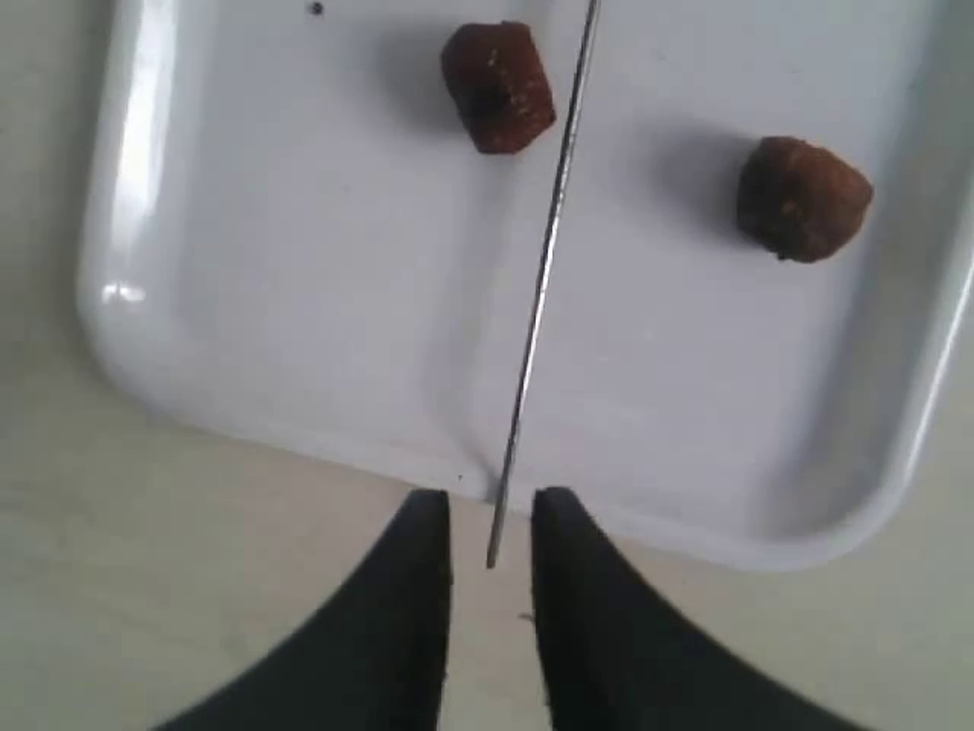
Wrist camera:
**Question:** Which side of the fingers is the white tray at <306, 280> on, and how far over? Tell me briefly.
**Answer:** Probably 1.7 in to the left.

**Question:** need to line up on the thin grey metal skewer at <583, 64>, how much each way
Answer in a sentence.
**Answer:** I'd say 0.8 in to the right and 2.8 in up.

**Question:** How much do I need to move up or down, in my own frame, to center the gripper on the white tray at <306, 280>? Answer in a sentence.
**Answer:** I'd say 0.9 in up.

